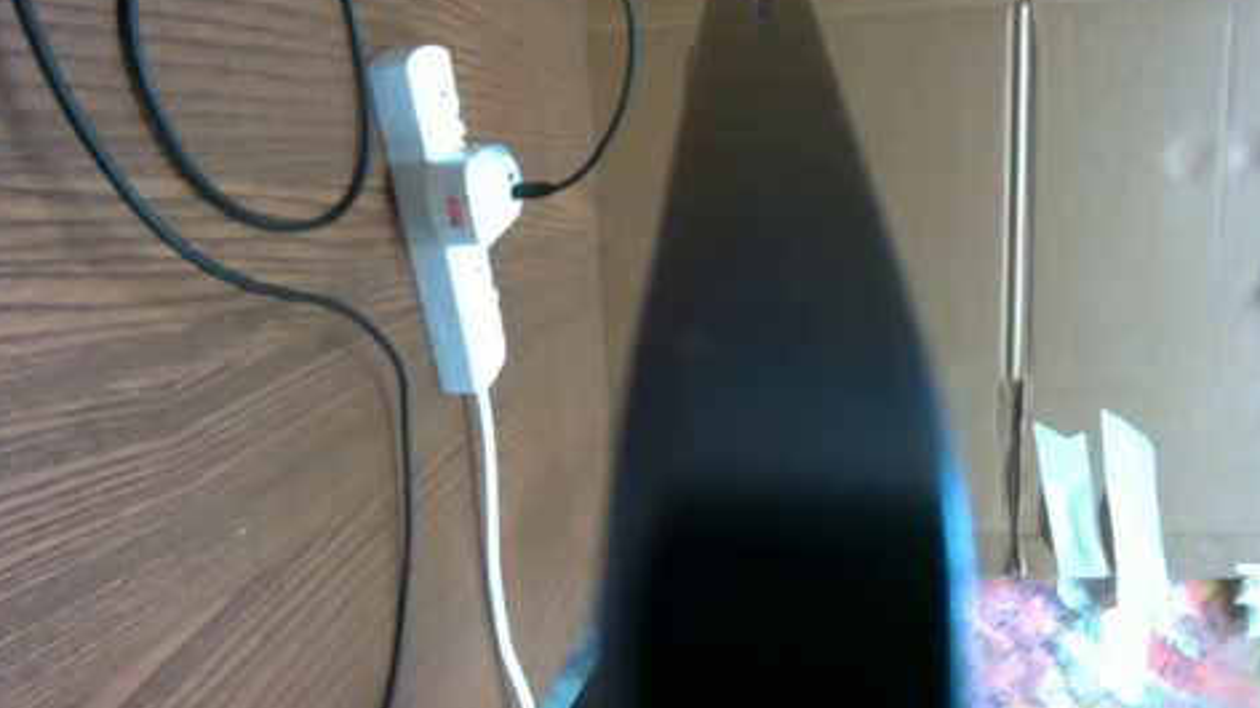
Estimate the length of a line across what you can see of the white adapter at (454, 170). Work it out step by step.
True span ≈ 20.2 cm
Opposite edges: (425, 46), (501, 369)
Apparent span = √((501 - 425)² + (369 - 46)²) = 332 px
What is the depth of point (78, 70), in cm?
27.7
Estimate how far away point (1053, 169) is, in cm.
86.8
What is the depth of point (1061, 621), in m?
0.96
